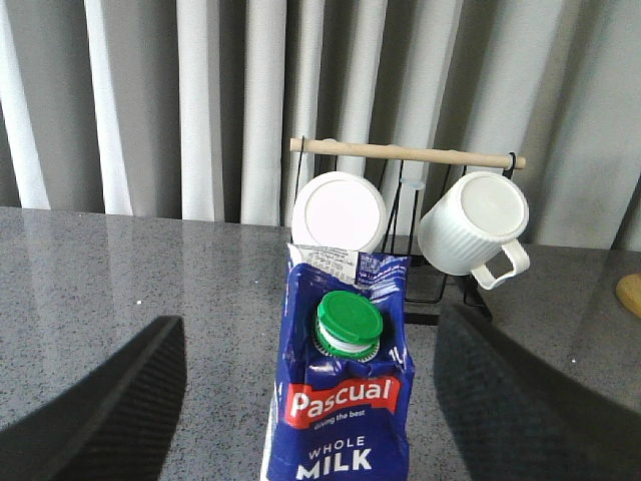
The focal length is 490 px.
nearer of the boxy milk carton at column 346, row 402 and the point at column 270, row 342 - The boxy milk carton at column 346, row 402
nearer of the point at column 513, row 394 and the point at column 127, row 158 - The point at column 513, row 394
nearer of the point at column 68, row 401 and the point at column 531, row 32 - The point at column 68, row 401
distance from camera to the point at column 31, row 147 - 64 centimetres
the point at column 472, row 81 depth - 65 centimetres
